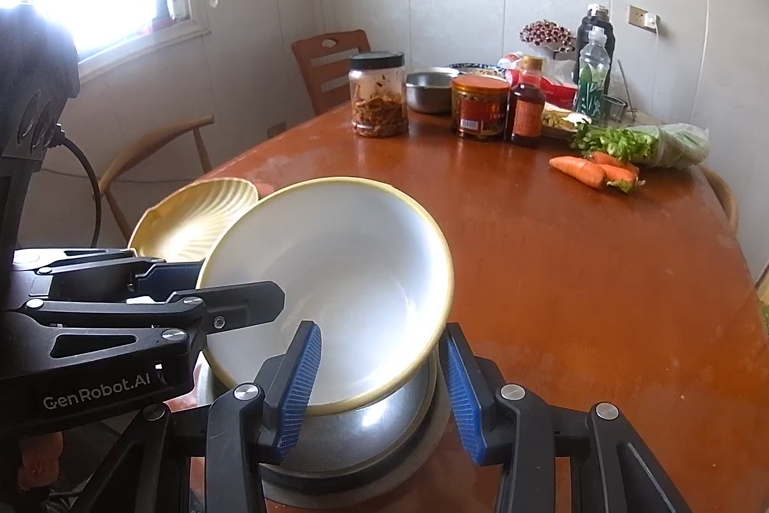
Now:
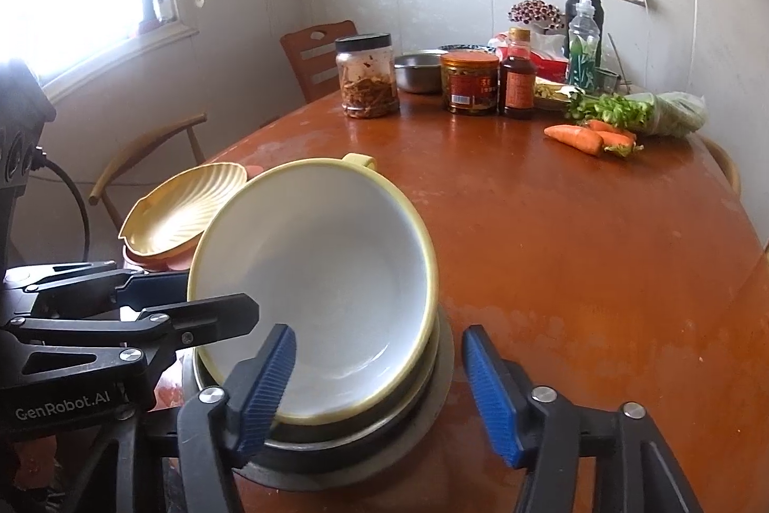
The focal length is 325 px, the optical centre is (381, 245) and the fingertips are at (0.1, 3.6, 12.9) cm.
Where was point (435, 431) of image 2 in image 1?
[432, 459]
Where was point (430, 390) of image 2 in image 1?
[431, 421]
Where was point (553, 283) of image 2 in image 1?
[548, 320]
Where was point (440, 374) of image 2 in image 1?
[440, 410]
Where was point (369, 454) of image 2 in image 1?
[370, 479]
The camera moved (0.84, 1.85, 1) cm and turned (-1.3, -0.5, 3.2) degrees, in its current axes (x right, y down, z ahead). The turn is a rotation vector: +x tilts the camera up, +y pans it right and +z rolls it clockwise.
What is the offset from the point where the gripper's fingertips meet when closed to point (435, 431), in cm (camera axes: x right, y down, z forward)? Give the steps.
Same point in image 1: (432, 459)
Lens distortion: too large to triangulate
Depth by eye ~ 15.7 cm
Right of the camera ~ 3.0 cm
Down from the camera ~ 10.3 cm
From the fingertips = (right, down, depth) - fingertips = (3.0, 10.3, 15.7) - (0.1, 3.6, 12.9) = (2.9, 6.7, 2.8) cm
Between the fingers? no
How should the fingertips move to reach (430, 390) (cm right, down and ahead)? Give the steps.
Same point in image 1: (431, 421)
Lens distortion: too large to triangulate
Depth by eye ~ 13.5 cm
Right of the camera ~ 2.2 cm
Down from the camera ~ 6.5 cm
From the fingertips = (right, down, depth) - fingertips = (2.2, 6.5, 13.5) - (0.1, 3.6, 12.9) = (2.1, 2.9, 0.6) cm
Between the fingers? no
